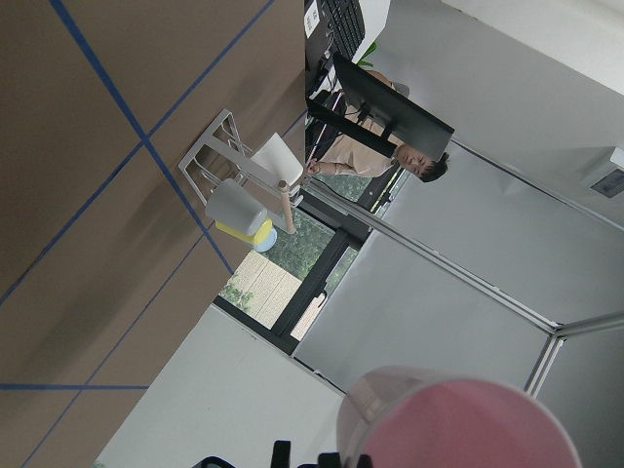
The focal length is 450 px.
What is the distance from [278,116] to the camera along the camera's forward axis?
1.009m

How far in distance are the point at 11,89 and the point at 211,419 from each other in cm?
210.6

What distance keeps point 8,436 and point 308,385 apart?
5.454 ft

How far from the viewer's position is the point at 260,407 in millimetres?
2252

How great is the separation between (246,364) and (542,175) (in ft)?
6.851

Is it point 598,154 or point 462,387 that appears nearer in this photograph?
point 462,387

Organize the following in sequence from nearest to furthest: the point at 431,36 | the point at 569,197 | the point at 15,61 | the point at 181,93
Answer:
1. the point at 15,61
2. the point at 181,93
3. the point at 431,36
4. the point at 569,197

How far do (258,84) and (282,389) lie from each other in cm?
177.9

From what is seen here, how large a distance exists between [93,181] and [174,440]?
1979 millimetres

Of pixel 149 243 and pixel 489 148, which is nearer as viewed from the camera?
pixel 149 243

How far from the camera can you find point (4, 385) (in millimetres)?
661

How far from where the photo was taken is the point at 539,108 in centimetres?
236.0

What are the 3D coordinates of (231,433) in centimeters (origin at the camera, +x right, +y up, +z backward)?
(-39.6, -96.3, -221.7)

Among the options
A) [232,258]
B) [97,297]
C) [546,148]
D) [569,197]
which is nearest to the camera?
[97,297]

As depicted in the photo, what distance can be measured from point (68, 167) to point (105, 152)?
0.056 meters

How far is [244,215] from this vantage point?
28.83 inches

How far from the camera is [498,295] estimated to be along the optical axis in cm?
134.4

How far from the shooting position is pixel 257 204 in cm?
74.5

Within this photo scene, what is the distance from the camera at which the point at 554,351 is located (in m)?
1.300

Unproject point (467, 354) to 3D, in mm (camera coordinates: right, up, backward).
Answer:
(891, -678, -2606)

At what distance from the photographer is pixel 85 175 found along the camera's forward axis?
568mm

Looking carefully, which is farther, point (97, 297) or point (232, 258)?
point (232, 258)

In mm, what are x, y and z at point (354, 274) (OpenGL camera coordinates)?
(253, -229, -2742)
